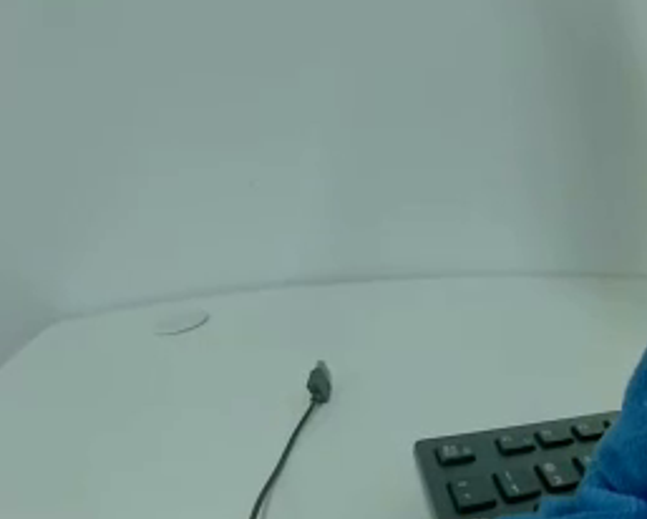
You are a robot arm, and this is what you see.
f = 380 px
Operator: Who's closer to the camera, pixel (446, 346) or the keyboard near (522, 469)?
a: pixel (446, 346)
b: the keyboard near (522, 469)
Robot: b
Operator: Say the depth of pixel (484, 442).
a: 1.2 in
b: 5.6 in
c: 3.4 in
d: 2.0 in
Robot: b
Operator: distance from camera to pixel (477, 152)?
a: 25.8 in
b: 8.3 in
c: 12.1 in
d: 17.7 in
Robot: d
